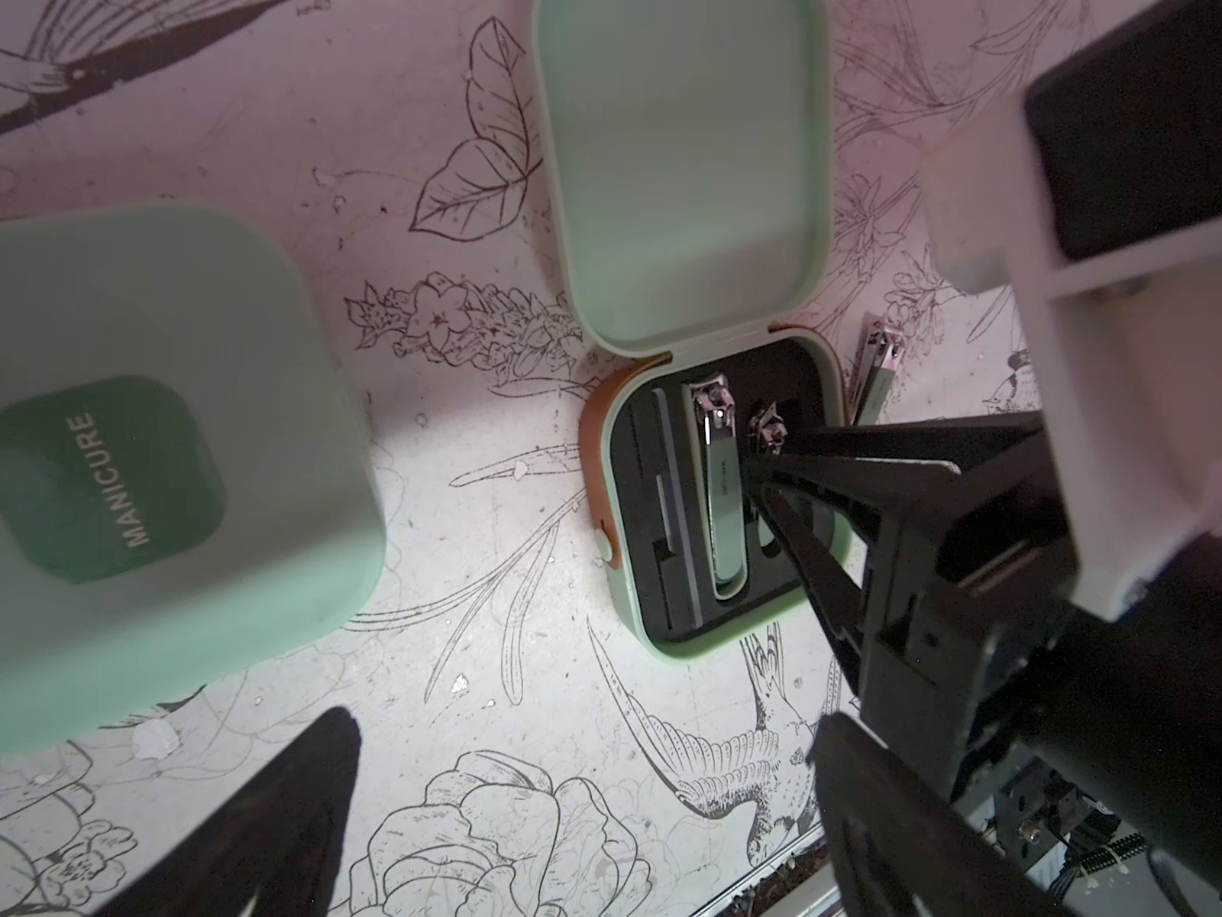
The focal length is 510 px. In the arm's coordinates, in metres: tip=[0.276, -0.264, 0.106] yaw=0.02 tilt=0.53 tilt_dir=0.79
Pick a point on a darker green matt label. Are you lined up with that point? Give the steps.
Darker green matt label: pixel (98, 469)
Where the gripper would land: (486, 574)
Gap right in the image ≈ -0.093 m
Gap up in the image ≈ 0.045 m
Image right, in the arm's axes = (cos(yaw), sin(yaw)) = (cos(0.02), sin(0.02)) = (1.000, 0.020)
Image up, in the arm's axes = (-sin(yaw), cos(yaw)) = (-0.020, 1.000)
Move = gap right × image right + gap up × image up = -0.093 × (1.000, 0.020) + 0.045 × (-0.020, 1.000) = (-0.094, 0.043) m
Target = tip + move = (0.276, -0.264) + (-0.094, 0.043) = (0.182, -0.221) m
Length of the move = √((-0.094)² + 0.043²) = 0.103 m
Lined up (within 0.02 m)? 0.103 ≥ 0.02, so no
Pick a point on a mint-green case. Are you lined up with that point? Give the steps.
Mint-green case: pixel (134, 513)
Where the gripper would land: (486, 574)
Gap right in the image ≈ -0.087 m
Gap up in the image ≈ 0.034 m
Image right, in the arm's axes = (cos(yaw), sin(yaw)) = (cos(0.02), sin(0.02)) = (1.000, 0.020)
Image up, in the arm's axes = (-sin(yaw), cos(yaw)) = (-0.020, 1.000)
Move = gap right × image right + gap up × image up = -0.087 × (1.000, 0.020) + 0.034 × (-0.020, 1.000) = (-0.088, 0.032) m
Target = tip + move = (0.276, -0.264) + (-0.088, 0.032) = (0.188, -0.232) m
Length of the move = √((-0.088)² + 0.032²) = 0.094 m
Lined up (within 0.02 m)? 0.094 ≥ 0.02, so no
